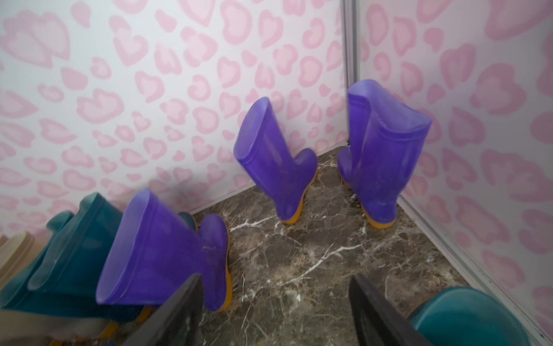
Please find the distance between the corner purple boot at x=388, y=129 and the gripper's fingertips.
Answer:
24.3 cm
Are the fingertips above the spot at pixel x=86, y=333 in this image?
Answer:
yes
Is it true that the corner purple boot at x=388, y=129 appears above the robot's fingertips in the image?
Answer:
yes
